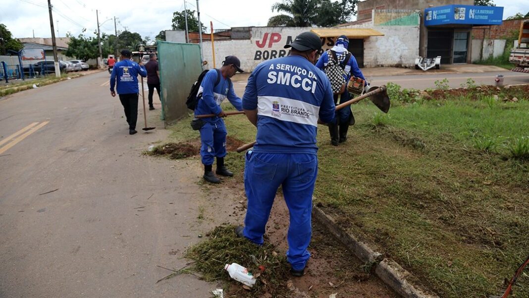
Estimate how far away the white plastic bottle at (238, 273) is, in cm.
327.9
